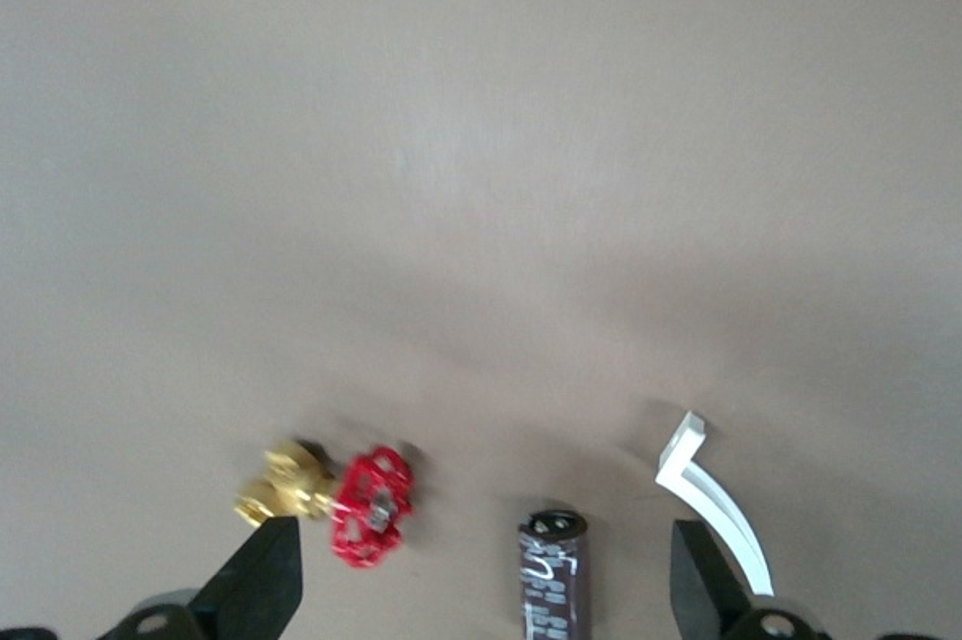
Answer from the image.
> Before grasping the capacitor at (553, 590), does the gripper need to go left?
Nope
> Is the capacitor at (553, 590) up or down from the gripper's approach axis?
down
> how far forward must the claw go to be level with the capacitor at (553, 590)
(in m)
0.090
